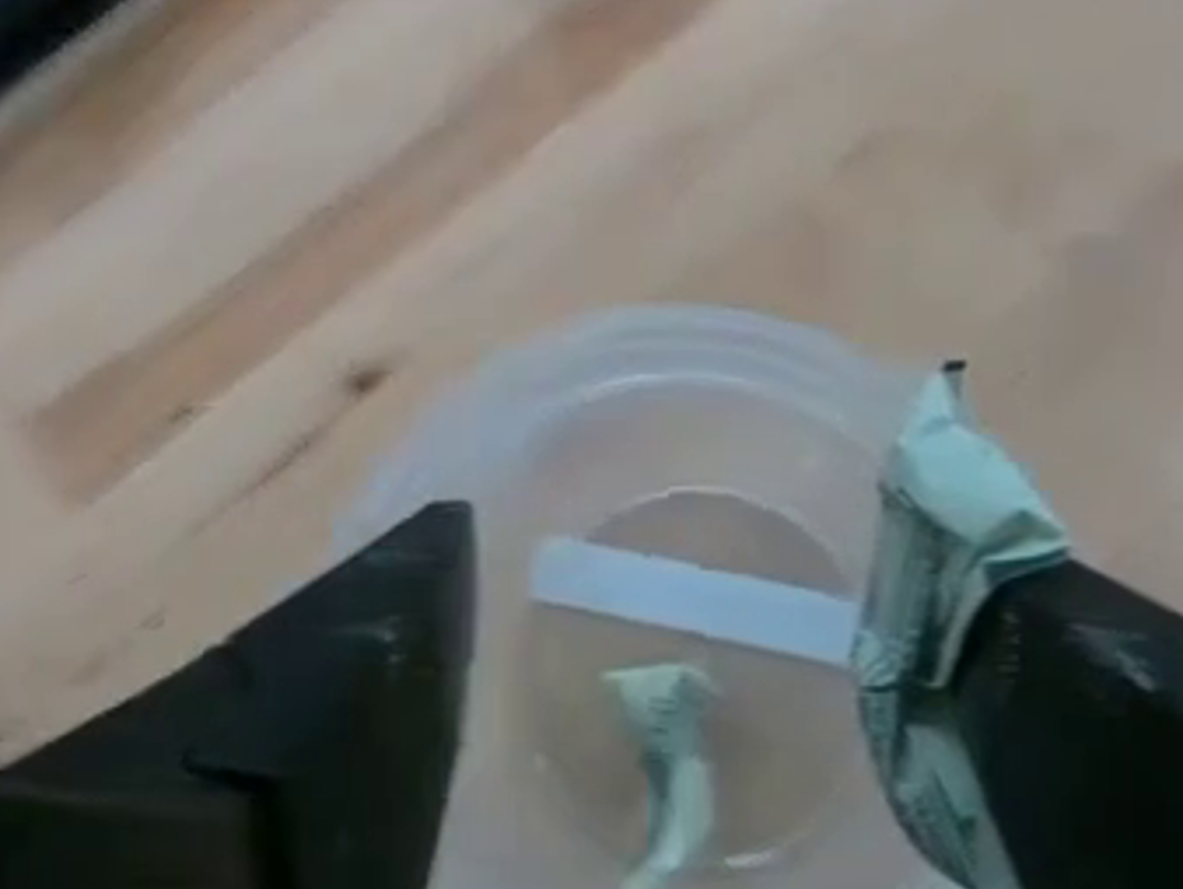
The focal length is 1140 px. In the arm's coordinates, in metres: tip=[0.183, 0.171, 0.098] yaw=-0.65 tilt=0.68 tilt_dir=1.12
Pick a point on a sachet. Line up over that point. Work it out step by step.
Sachet: pixel (939, 610)
Going straight down, the gripper lands at: (768, 653)
Error right in the picture ≈ 0.019 m
Error up in the picture ≈ -0.004 m
Picture right, in the arm's axes = (cos(yaw), sin(yaw)) = (cos(-0.65), sin(-0.65)) = (0.796, -0.605)
Picture up, in the arm's axes = (-sin(yaw), cos(yaw)) = (0.605, 0.796)
Move = error right · picture right + error up · picture up = 0.019 · (0.796, -0.605) + (-0.004) · (0.605, 0.796) = (0.013, -0.015) m
New position = tip + move = (0.183, 0.171) + (0.013, -0.015) = (0.196, 0.156) m
Distance to move = √(0.013² + (-0.015)²) = 0.01985 m
Already lined up (within 0.02 m)? 0.01985 < 0.02, so yes
